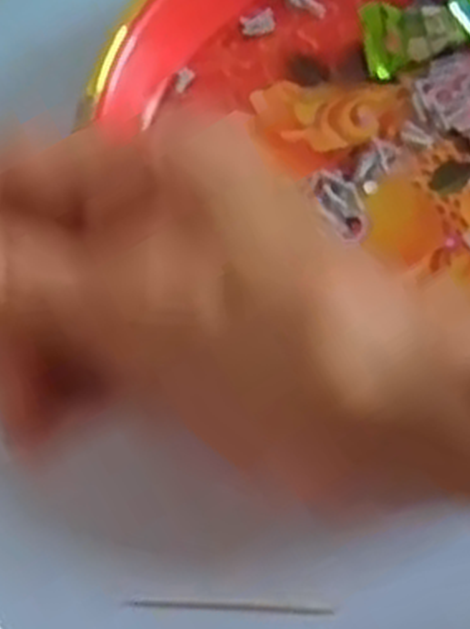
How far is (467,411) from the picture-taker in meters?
0.238

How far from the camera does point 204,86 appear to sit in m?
0.418

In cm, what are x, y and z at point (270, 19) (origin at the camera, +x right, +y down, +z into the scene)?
(1.3, -10.6, 43.0)

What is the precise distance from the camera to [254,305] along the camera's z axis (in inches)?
9.11

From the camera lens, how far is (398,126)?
0.400m

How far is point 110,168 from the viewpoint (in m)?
0.262

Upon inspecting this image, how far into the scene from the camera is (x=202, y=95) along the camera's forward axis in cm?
41.7

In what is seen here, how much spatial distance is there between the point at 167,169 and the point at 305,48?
7.19 inches

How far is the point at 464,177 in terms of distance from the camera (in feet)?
1.285

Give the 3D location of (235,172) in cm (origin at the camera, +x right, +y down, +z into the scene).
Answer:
(0.0, -3.0, 25.2)

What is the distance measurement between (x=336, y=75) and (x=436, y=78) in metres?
0.035

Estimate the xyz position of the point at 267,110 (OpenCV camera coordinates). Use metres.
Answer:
(0.012, -0.071, 0.412)

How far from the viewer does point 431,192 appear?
0.390 m

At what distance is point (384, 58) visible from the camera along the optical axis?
41.1 cm
